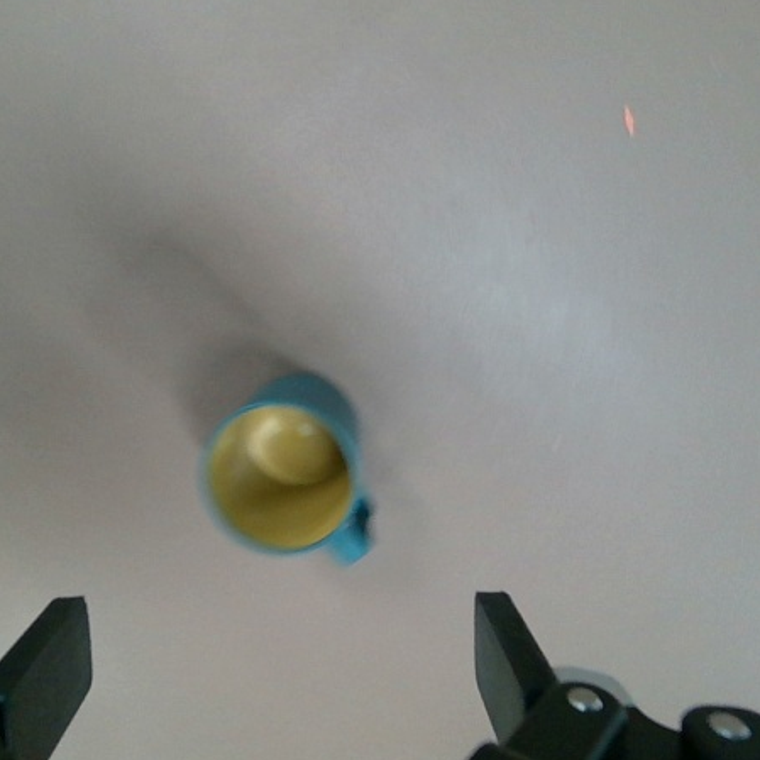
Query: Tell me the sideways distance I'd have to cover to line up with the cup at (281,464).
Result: 0.014 m left.
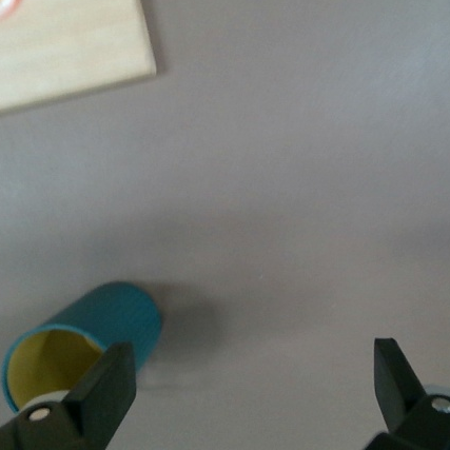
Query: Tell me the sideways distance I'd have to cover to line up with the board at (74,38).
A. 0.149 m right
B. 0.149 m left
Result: B
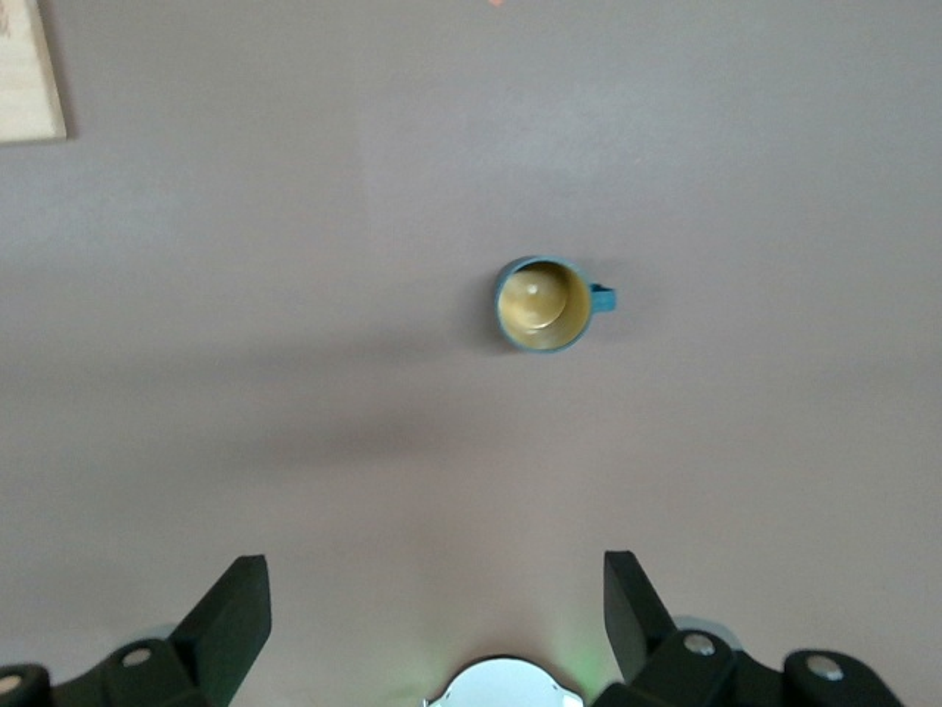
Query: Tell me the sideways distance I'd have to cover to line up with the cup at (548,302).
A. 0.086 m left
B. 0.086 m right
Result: B
